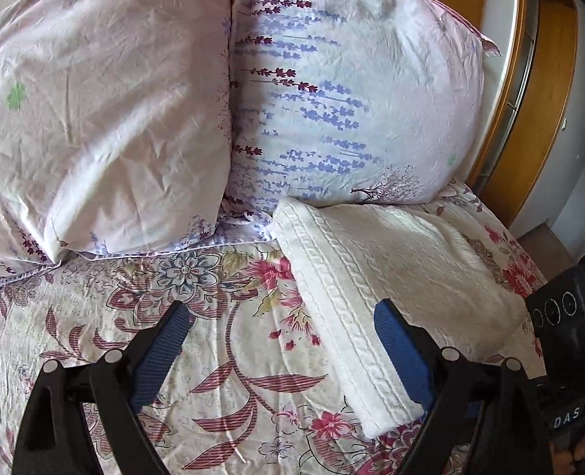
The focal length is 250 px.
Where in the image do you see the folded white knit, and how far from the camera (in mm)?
(391,264), 218 mm

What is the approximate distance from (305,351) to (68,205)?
0.244 metres

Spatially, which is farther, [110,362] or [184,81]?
[184,81]

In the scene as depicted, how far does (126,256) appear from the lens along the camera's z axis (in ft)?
0.764

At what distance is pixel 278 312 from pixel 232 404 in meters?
0.096

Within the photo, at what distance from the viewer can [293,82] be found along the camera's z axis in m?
0.215

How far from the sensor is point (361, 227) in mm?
268

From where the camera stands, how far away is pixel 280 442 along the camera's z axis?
14.4cm

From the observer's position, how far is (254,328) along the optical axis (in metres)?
0.212

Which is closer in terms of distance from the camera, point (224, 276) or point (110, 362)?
point (110, 362)

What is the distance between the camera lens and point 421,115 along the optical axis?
250 mm

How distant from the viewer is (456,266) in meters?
0.247

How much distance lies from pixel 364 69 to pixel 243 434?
1.142 ft

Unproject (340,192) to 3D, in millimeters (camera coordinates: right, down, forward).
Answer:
(60, -57, 311)

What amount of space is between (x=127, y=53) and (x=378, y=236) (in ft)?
0.948

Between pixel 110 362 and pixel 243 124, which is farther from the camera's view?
pixel 243 124

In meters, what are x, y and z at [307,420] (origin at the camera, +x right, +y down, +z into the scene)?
(0.013, 0.143, 0.160)

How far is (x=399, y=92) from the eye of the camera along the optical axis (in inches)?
9.08
